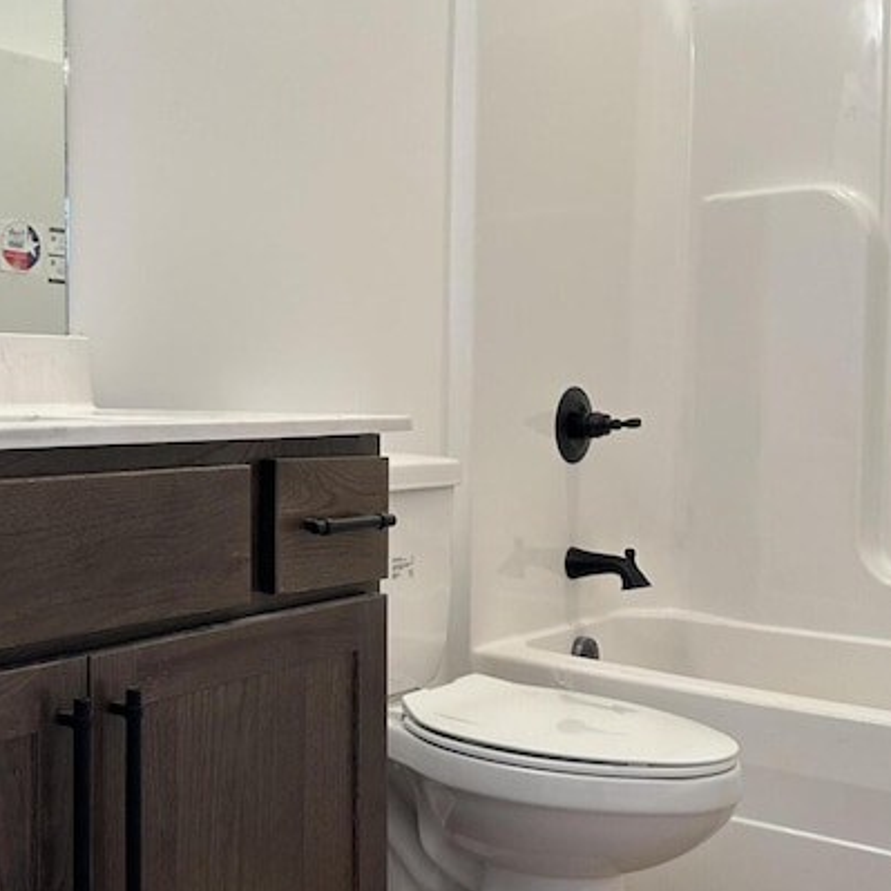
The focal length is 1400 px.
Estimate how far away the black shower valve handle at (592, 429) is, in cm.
289.3
